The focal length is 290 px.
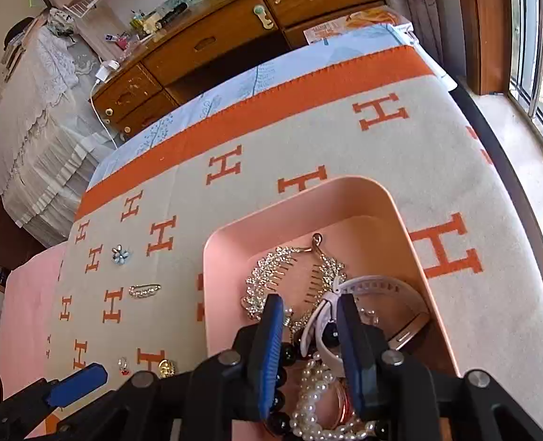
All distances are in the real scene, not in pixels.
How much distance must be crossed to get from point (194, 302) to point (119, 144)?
129.9 cm

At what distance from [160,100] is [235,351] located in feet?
3.820

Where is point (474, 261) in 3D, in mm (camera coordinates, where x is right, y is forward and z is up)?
(126, 147, -26)

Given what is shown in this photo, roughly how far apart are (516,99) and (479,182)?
66.7 centimetres

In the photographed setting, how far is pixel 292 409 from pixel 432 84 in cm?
30.3

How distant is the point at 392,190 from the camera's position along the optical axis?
201 millimetres

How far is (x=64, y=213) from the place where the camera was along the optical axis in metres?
1.477

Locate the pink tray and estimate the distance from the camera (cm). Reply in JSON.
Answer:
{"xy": [233, 233], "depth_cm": 20.4}

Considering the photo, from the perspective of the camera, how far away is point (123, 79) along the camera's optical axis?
0.925m

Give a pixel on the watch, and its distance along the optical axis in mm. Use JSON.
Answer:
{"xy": [384, 289], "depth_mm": 162}

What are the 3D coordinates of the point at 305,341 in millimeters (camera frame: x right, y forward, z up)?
(18, 153, -69)

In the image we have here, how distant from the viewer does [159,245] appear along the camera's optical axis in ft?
1.010

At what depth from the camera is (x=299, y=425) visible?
13.2cm

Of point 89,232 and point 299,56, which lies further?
point 89,232

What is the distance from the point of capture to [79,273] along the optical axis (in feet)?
1.304

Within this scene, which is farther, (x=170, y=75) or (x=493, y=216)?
(x=170, y=75)

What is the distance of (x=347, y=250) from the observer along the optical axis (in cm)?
19.3

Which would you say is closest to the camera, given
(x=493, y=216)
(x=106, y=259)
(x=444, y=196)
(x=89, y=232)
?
(x=493, y=216)

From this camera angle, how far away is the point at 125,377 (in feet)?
0.802
